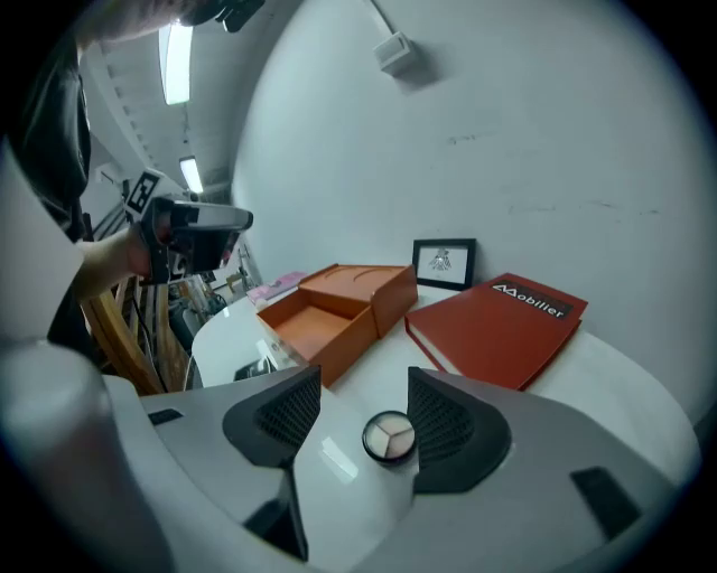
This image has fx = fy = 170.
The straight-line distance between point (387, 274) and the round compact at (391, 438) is 271 millimetres.
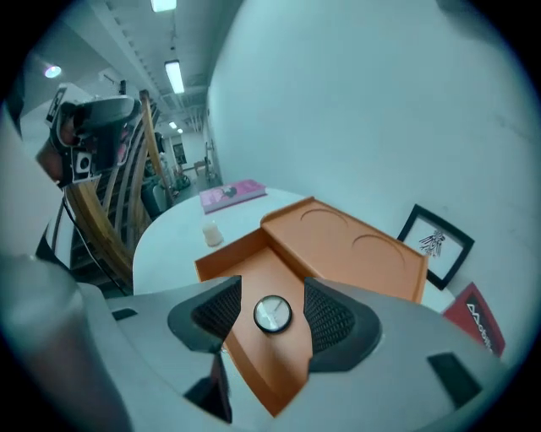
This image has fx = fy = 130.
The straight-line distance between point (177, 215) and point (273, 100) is 638 millimetres.
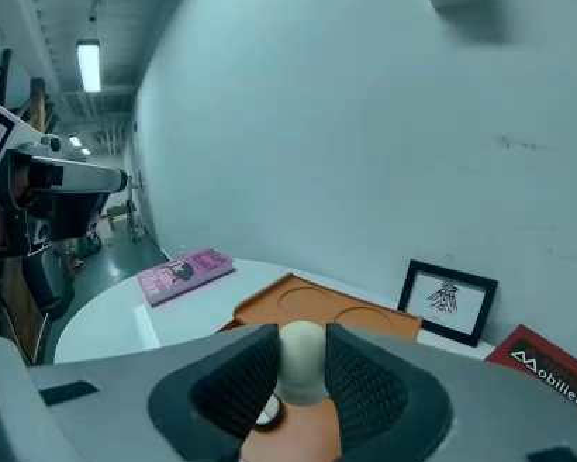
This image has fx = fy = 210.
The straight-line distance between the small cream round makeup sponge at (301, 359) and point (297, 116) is 503 millimetres.
